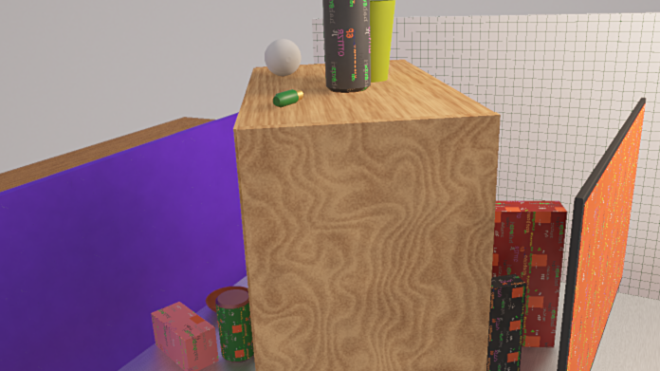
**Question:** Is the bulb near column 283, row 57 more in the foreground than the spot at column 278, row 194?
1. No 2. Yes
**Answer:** 1. No

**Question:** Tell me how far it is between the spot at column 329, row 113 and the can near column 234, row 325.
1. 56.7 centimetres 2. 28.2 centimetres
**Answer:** 1. 56.7 centimetres

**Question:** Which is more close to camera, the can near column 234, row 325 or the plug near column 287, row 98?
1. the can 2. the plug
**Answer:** 2. the plug

